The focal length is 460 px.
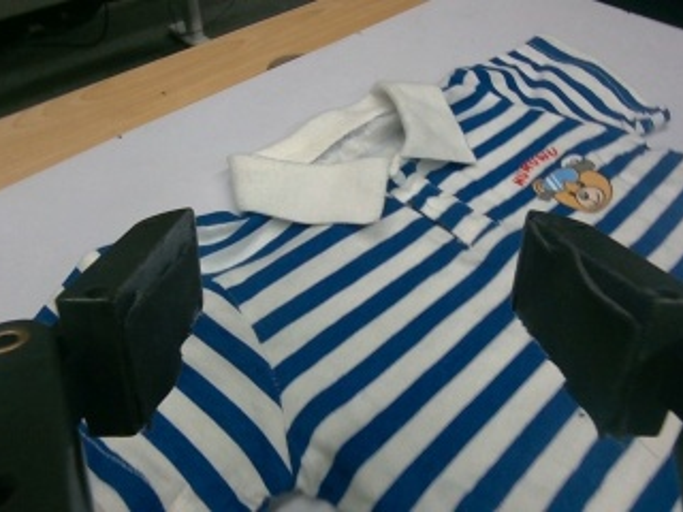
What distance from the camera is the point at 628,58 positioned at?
1.138 feet

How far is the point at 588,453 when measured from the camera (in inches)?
6.27

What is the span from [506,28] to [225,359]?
0.343 meters

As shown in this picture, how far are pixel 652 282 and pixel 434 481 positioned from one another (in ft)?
0.342

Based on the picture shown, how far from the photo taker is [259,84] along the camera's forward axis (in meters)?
0.302

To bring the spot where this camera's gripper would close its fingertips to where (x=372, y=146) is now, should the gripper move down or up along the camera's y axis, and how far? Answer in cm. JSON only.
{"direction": "up", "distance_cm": 6.3}

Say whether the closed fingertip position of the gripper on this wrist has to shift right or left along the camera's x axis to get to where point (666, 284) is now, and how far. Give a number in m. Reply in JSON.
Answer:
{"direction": "right", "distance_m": 0.044}

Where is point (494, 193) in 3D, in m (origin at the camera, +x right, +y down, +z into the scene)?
(0.079, -0.033, 0.242)

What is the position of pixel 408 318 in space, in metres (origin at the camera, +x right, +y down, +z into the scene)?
(0.027, 0.026, 0.190)

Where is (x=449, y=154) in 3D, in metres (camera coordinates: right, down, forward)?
(0.056, -0.053, 0.245)

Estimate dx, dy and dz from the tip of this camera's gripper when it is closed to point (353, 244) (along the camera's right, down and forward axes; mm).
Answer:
(-1, -7, 101)

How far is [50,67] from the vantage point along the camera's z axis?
5.001 feet

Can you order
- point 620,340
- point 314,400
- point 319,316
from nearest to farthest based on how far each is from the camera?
point 620,340
point 314,400
point 319,316

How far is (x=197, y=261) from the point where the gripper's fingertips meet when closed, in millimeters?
39

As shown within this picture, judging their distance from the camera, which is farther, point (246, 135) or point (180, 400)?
point (246, 135)

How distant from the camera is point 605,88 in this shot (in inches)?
12.08

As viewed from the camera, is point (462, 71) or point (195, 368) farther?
point (462, 71)

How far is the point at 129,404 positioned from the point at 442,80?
0.285 metres

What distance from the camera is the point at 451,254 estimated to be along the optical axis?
0.694ft

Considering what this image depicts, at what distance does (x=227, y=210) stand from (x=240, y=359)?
0.084 metres

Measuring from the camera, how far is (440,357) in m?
0.180

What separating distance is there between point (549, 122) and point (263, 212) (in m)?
0.183

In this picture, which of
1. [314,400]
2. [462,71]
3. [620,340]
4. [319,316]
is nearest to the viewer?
[620,340]

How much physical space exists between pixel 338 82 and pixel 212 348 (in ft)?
0.675

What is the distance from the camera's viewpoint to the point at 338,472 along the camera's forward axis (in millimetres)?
149

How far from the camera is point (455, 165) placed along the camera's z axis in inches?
9.96
